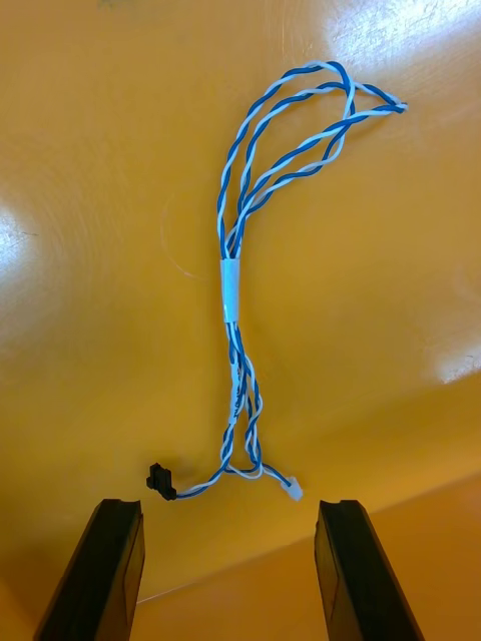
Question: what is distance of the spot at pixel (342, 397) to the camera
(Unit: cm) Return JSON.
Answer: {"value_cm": 14.5}

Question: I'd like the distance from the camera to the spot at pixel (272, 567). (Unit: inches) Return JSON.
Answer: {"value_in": 6.6}

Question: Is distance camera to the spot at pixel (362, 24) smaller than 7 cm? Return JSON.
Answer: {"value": false}

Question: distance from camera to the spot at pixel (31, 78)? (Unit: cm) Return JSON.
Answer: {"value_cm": 11.0}

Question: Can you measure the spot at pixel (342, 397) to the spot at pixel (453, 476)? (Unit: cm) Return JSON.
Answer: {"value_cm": 6.2}

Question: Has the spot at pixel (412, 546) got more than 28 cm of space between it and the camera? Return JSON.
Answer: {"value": false}

